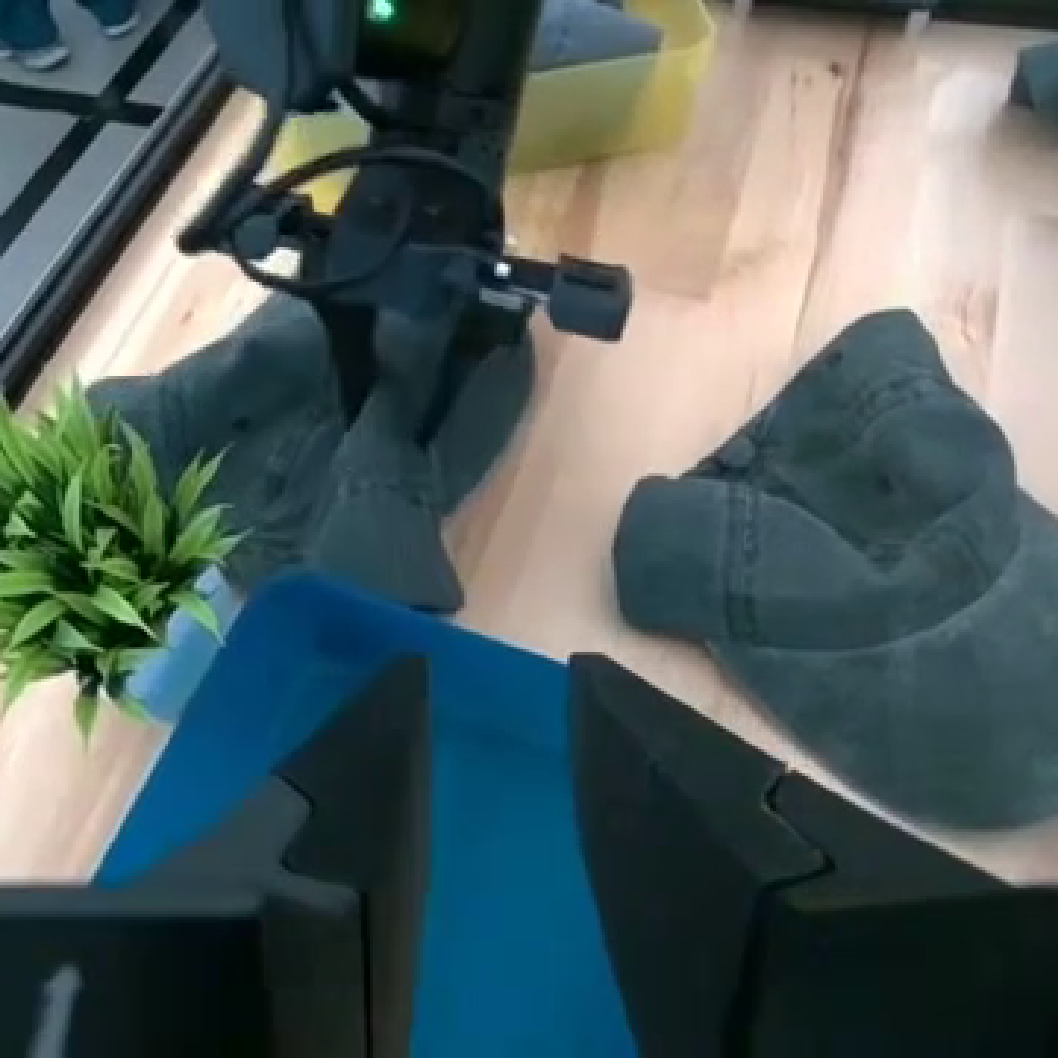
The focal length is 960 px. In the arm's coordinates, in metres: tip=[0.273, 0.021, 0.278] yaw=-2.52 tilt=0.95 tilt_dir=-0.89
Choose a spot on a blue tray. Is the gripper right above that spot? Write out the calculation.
Blue tray: at (515, 997)
Going straight down, the gripper lands at: (518, 1041)
Offset right in the picture ≈ 0.000 m
Offset up in the picture ≈ 0.015 m
Picture right, in the arm's axes = (cos(yaw), sin(yaw)) = (cos(-2.52), sin(-2.52)) = (-0.813, -0.582)
Picture up, in the arm's axes = (-sin(yaw), cos(yaw)) = (0.582, -0.813)
Move = offset right × picture right + offset up × picture up = 0.000 × (-0.813, -0.582) + 0.015 × (0.582, -0.813) = (0.009, -0.012) m
Goal = tip + move = (0.273, 0.021) + (0.009, -0.012) = (0.282, 0.009) m
Distance to move = √(0.009² + (-0.012)²) = 0.015 m
Lined up (within 0.02 m)? 0.015 < 0.02, so yes
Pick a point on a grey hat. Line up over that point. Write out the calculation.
Grey hat: at (339, 495)
Going straight down, the gripper lands at: (518, 1041)
Offset right in the picture ≈ -0.067 m
Offset up in the picture ≈ 0.217 m
Picture right, in the arm's axes = (cos(yaw), sin(yaw)) = (cos(-2.52), sin(-2.52)) = (-0.813, -0.582)
Picture up, in the arm's axes = (-sin(yaw), cos(yaw)) = (0.582, -0.813)
Move = offset right × picture right + offset up × picture up = -0.067 × (-0.813, -0.582) + 0.217 × (0.582, -0.813) = (0.181, -0.137) m
Goal = tip + move = (0.273, 0.021) + (0.181, -0.137) = (0.454, -0.116) m
Distance to move = √(0.181² + (-0.137)²) = 0.227 m
Lined up to begin with (within 0.02 m)? 0.227 ≥ 0.02, so no
